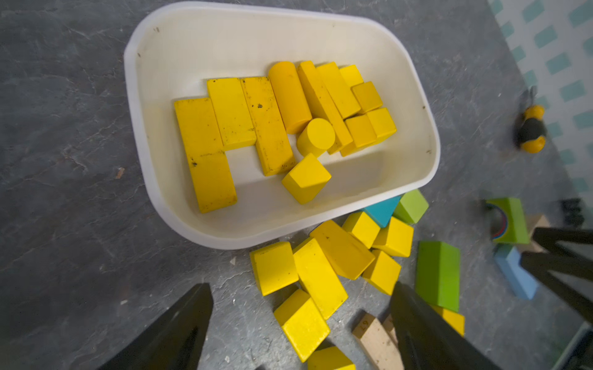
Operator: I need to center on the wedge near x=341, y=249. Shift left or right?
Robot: right
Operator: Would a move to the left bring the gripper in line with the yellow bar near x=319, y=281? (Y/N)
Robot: N
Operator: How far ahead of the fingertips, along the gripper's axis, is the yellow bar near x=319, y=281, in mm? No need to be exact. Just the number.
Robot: 62
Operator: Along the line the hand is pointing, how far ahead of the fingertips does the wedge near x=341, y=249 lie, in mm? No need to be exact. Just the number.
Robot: 78
